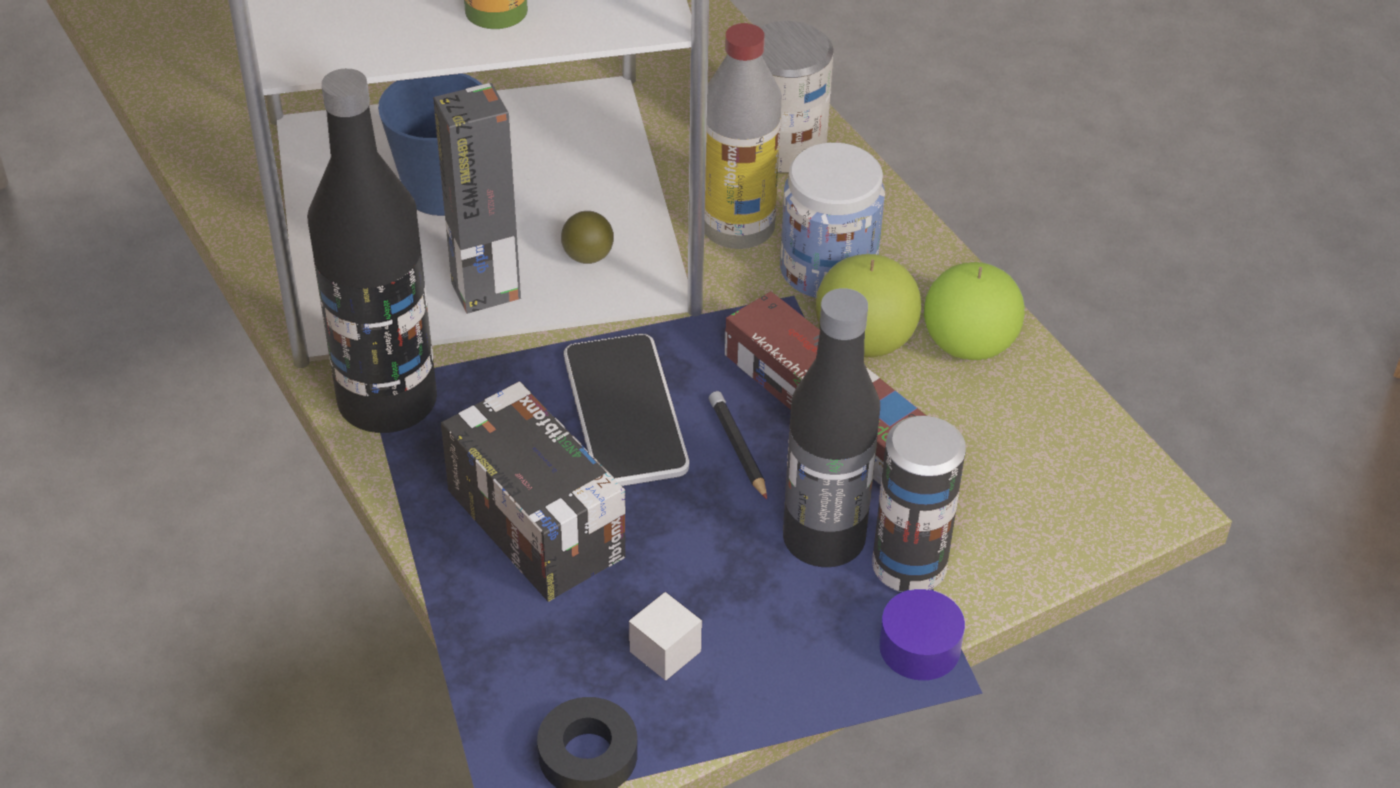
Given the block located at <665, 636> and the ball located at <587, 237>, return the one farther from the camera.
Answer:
The ball
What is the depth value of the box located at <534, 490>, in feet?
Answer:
4.8ft
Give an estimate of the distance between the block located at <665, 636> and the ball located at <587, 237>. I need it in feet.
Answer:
1.3ft
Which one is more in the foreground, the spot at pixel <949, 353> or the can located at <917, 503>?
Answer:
The can located at <917, 503>
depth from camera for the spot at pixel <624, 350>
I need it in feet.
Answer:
5.4ft
